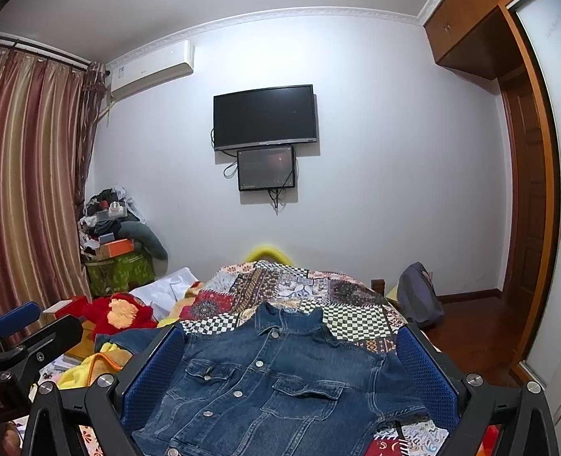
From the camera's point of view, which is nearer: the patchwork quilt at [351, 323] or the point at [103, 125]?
The patchwork quilt at [351, 323].
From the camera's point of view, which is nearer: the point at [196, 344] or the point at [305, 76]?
The point at [196, 344].
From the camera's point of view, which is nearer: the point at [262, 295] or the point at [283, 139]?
The point at [262, 295].
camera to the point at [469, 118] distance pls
Approximately 5.0 feet.
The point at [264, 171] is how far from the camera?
Approximately 5.6 feet.
